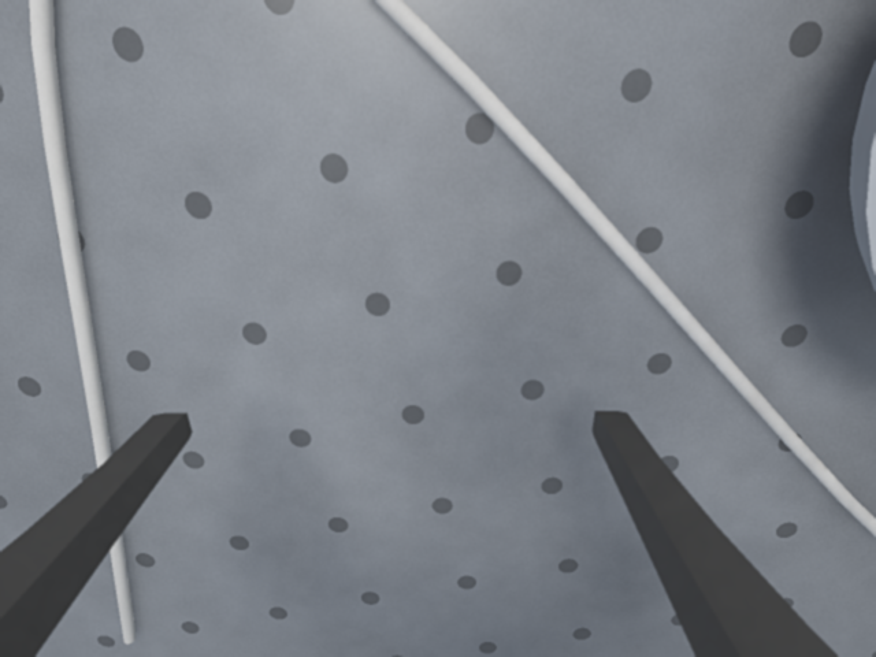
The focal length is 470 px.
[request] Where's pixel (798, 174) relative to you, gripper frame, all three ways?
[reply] Right by 4.2 inches, up by 1.9 inches, forward by 1.6 inches.
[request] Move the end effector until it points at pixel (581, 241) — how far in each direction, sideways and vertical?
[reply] Right by 2.0 inches, up by 1.2 inches.
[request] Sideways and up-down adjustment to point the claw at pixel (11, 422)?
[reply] Left by 5.3 inches, down by 1.3 inches.
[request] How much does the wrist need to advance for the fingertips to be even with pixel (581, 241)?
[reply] Roughly 1.7 inches.
